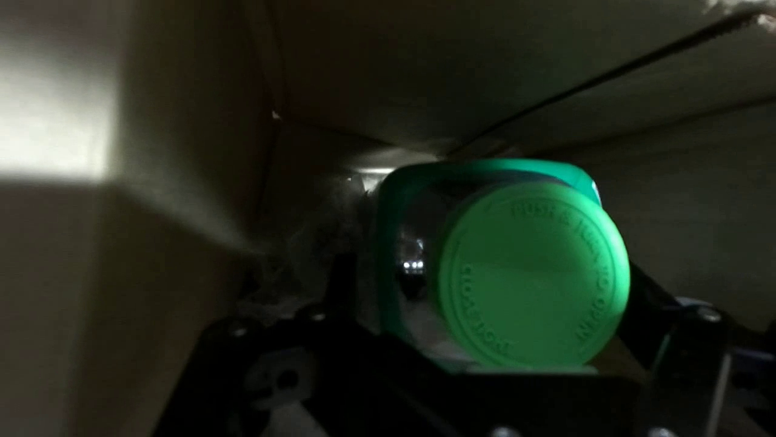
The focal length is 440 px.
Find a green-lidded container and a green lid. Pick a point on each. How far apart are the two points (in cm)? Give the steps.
Green-lidded container: at (499, 240), depth ~ 12.5 cm
Green lid: at (531, 286), depth ~ 12.6 cm
Offset in the image plane ~ 1.6 cm
Depth offset = 12.6 - 12.5 = 0.1 cm
Straight-line distance = sqrt(offset in the image plane**2 + depth offset**2) = sqrt(1.6**2 + 0.1**2) = 1.6 cm
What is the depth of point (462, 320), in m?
0.12
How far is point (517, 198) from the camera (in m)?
0.12
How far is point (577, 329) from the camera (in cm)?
12.7
